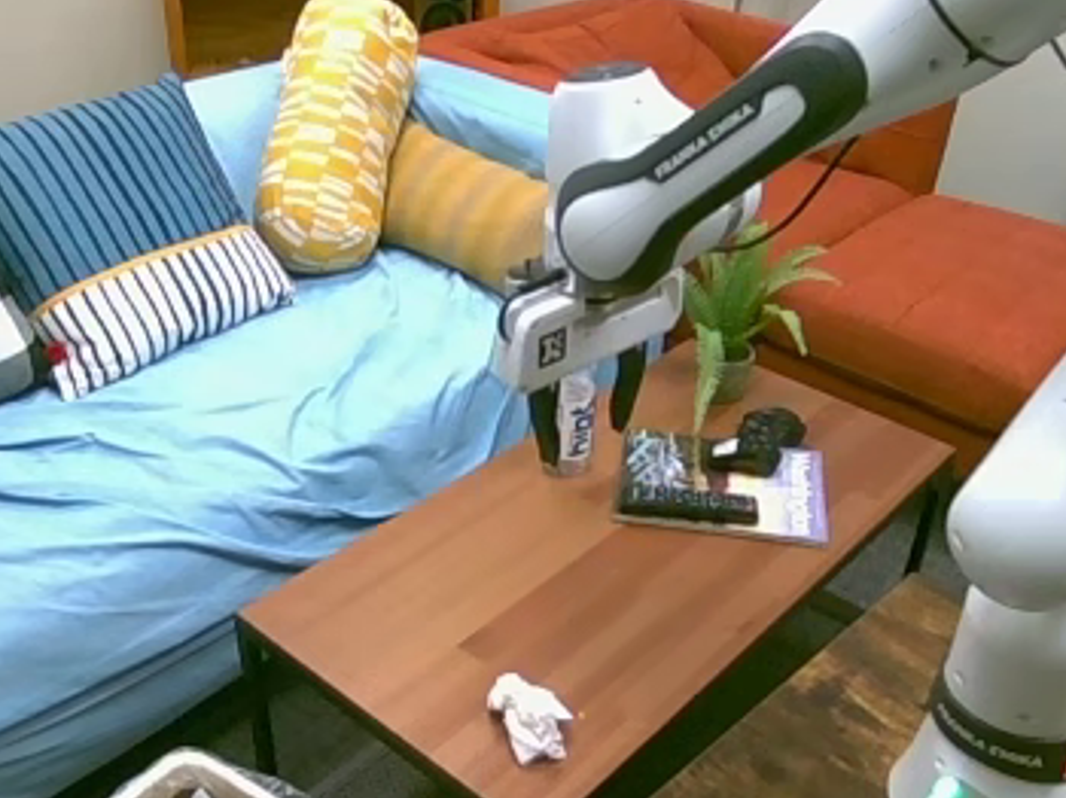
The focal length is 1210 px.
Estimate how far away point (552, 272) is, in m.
1.011
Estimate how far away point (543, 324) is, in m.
1.006
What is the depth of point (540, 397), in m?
1.073
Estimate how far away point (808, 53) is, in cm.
73.6
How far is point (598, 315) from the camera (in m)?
1.051
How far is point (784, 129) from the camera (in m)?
0.760
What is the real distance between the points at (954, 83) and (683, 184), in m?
0.174
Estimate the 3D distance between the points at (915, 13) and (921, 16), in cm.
0.4
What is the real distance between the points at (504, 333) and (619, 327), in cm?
11.9
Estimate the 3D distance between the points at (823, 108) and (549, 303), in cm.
31.4
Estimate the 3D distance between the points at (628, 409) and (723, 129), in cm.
40.0
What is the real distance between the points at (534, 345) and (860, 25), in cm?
37.2
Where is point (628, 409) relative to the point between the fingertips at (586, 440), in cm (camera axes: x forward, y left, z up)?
0.2, -4.0, 2.9
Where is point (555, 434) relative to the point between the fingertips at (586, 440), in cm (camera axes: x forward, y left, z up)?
-5.3, 3.2, 0.4
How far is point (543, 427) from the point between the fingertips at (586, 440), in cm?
6.4
